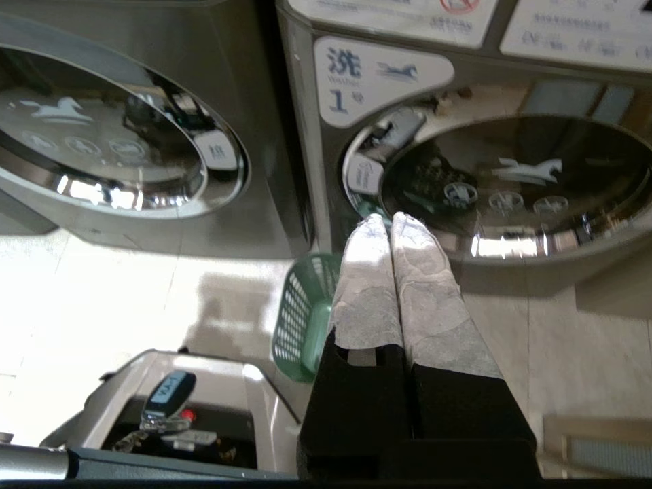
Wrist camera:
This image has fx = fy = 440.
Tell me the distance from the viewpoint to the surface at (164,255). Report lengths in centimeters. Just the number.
130.8
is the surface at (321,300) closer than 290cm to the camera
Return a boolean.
True
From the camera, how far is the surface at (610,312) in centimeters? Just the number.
117.7
